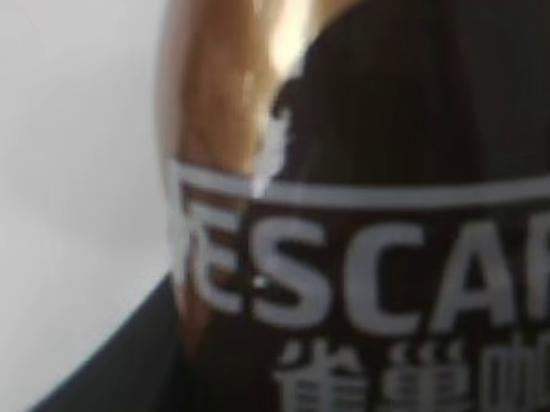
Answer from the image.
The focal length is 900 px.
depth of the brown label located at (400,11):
3.1 inches
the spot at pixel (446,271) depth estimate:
3.2 inches
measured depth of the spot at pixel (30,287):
6.5 inches
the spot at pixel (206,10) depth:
3.4 inches
